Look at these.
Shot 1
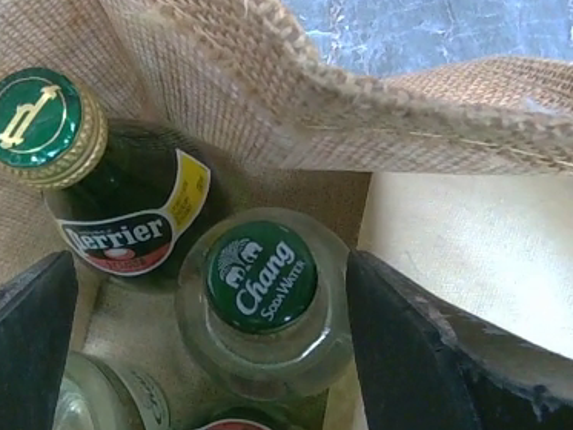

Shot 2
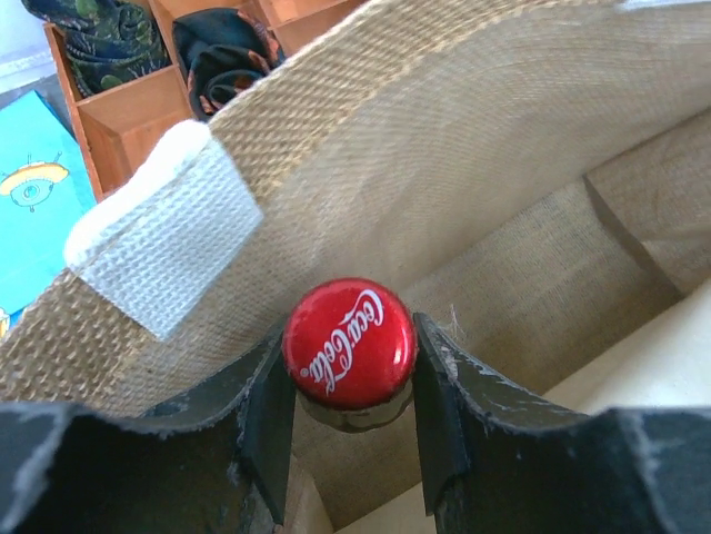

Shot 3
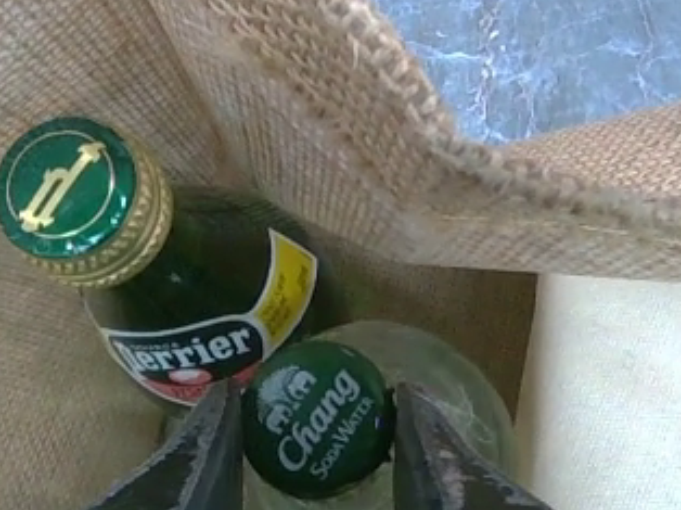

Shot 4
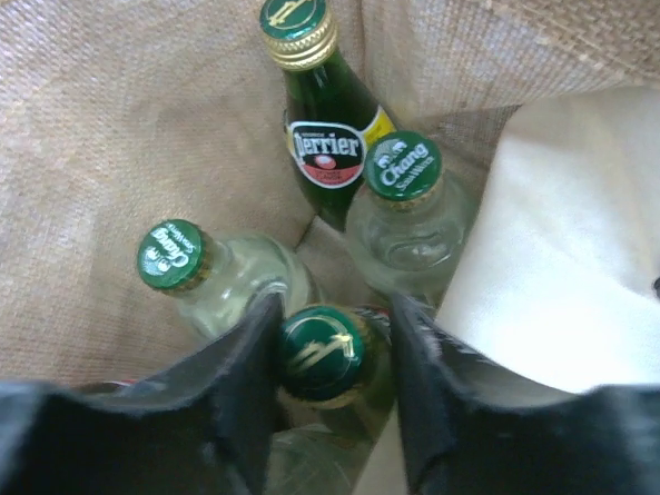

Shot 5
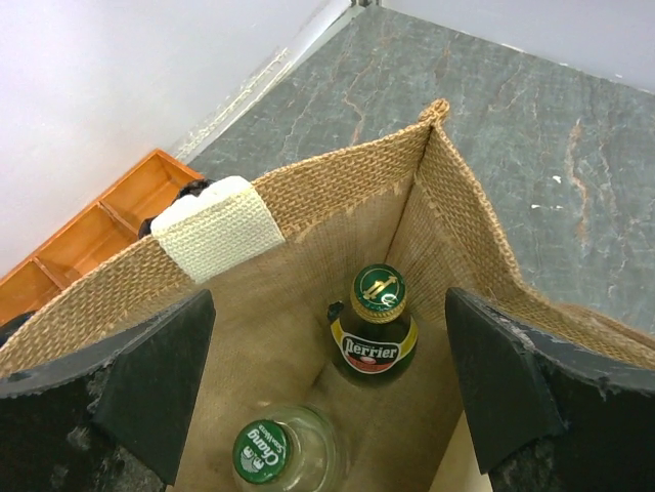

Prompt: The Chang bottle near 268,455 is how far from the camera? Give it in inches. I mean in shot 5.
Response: ~6.9 inches

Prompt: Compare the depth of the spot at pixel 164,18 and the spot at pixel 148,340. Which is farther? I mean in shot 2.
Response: the spot at pixel 164,18

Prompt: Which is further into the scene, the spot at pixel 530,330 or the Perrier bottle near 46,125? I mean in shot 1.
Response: the spot at pixel 530,330

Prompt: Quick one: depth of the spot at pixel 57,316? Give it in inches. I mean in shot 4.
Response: ~6.5 inches

